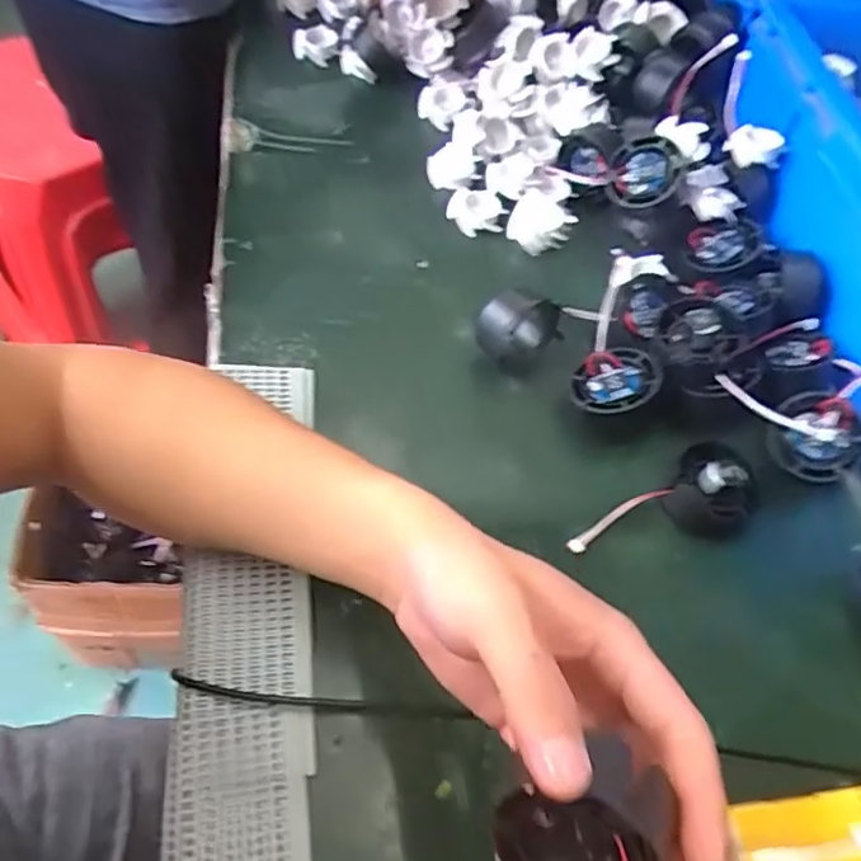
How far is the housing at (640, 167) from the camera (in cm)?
49.8
